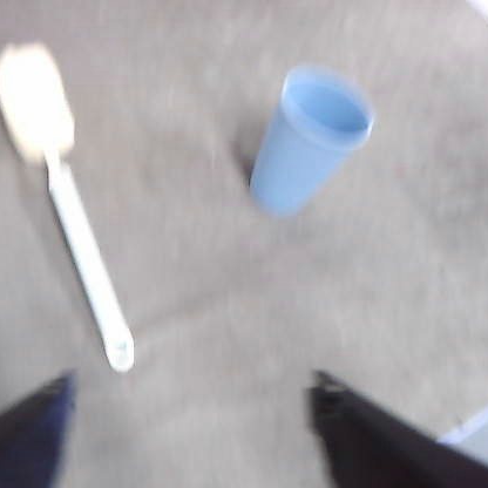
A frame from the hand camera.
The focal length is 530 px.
1. If the gripper moved right, as seen from its wrist camera, would that carry it toward the cup?
yes
2. To tow the cup further from the centre of the photo, which side of it should the rope be tied to, right or left?
right
